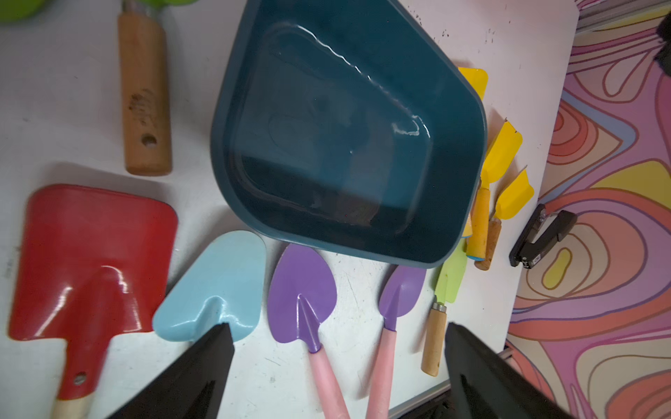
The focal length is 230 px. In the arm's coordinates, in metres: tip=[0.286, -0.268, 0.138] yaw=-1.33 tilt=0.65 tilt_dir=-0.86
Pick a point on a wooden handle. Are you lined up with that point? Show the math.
Wooden handle: pixel (145, 105)
Spot straight below the gripper: (257, 251)
Gap right in the picture: about -0.057 m
Gap up in the picture: about 0.094 m
Picture right, in the arm's axes = (cos(yaw), sin(yaw)) = (cos(-1.33), sin(-1.33)) = (0.238, -0.971)
Picture up, in the arm's axes = (-sin(yaw), cos(yaw)) = (0.971, 0.238)
Move = gap right * picture right + gap up * picture up = -0.057 * (0.238, -0.971) + 0.094 * (0.971, 0.238) = (0.078, 0.078) m
Goal = tip + move = (0.286, -0.268) + (0.078, 0.078) = (0.364, -0.190) m
Distance to move = sqrt(0.078^2 + 0.078^2) = 0.110 m
Lined up (within 0.02 m)? 0.110 >= 0.02, so no
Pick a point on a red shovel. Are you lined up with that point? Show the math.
Red shovel: pixel (99, 237)
Spot straight below the gripper: (257, 251)
Gap right in the picture: about -0.088 m
Gap up in the picture: about 0.026 m
Picture right, in the arm's axes = (cos(yaw), sin(yaw)) = (cos(-1.33), sin(-1.33)) = (0.238, -0.971)
Picture up, in the arm's axes = (-sin(yaw), cos(yaw)) = (0.971, 0.238)
Move = gap right * picture right + gap up * picture up = -0.088 * (0.238, -0.971) + 0.026 * (0.971, 0.238) = (0.004, 0.092) m
Goal = tip + move = (0.286, -0.268) + (0.004, 0.092) = (0.290, -0.176) m
Distance to move = sqrt(0.004^2 + 0.092^2) = 0.092 m
Lined up (within 0.02 m)? 0.092 >= 0.02, so no
